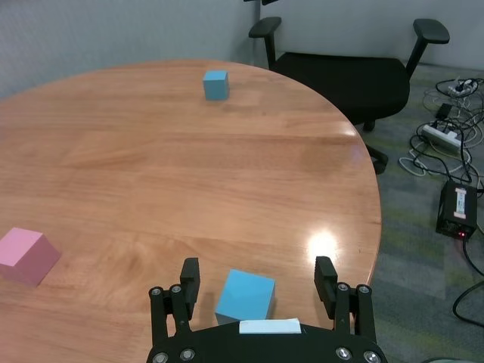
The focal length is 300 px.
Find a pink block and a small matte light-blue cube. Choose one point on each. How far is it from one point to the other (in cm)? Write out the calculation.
Pink block: at (27, 255), depth: about 21.6 cm
Small matte light-blue cube: at (246, 299), depth: about 17.6 cm
Offset in the image plane: about 16.0 cm
Depth offset = 21.6 - 17.6 = 4.0 cm
Total distance = sqrt(offset in the image plane^2 + depth offset^2) = sqrt(16.0^2 + 4.0^2) = 16.5 cm
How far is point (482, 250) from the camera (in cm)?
104.6
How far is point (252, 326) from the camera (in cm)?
10.7
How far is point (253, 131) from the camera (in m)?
0.357
